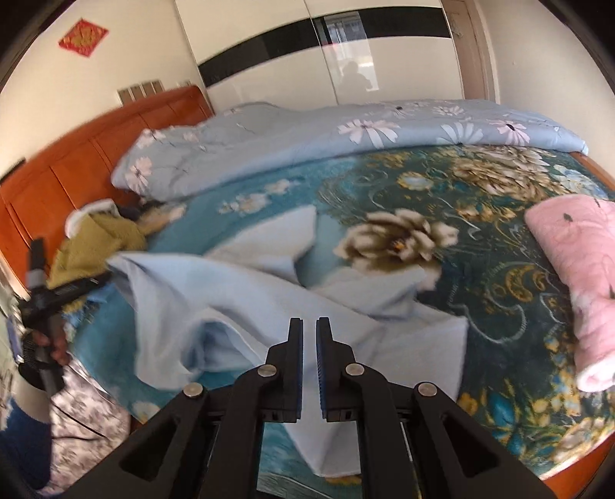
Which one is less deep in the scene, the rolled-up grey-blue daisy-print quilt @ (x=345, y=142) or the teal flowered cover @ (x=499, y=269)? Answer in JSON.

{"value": "teal flowered cover"}

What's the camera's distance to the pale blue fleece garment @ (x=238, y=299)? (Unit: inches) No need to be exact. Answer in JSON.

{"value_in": 9}

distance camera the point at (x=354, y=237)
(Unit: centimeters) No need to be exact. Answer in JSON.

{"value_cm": 33}

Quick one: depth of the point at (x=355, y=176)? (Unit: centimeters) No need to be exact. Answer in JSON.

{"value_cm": 49}

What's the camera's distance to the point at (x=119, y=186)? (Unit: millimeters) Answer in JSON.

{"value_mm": 796}

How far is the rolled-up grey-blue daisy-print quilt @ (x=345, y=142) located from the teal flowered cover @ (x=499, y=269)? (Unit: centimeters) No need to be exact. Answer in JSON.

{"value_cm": 53}

